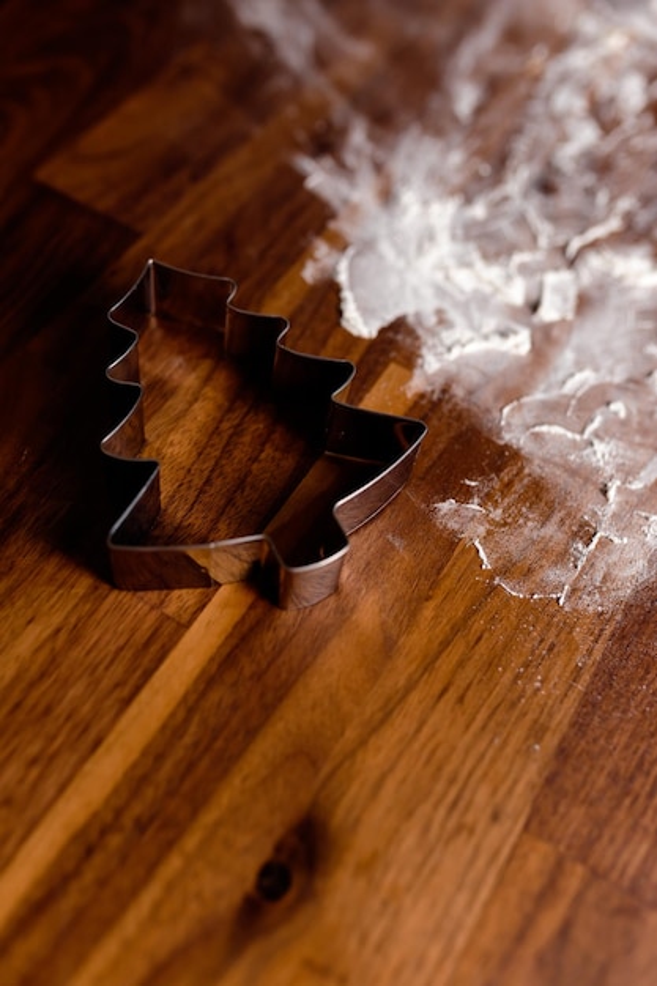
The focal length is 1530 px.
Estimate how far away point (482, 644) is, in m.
0.321
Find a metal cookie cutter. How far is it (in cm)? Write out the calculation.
Position in the image: (300, 396)
Edges: (133, 289), (337, 578)
Size in pixels = sqrt((337 - 133)^2 + (578 - 289)^2) = 354 px
Physical size: about 7.8 cm
Distance = focal length * physical size / size in pixels = 1530 * 7.8 / 354 = 33.7 cm
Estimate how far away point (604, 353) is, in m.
0.377
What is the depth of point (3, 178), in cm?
39.0
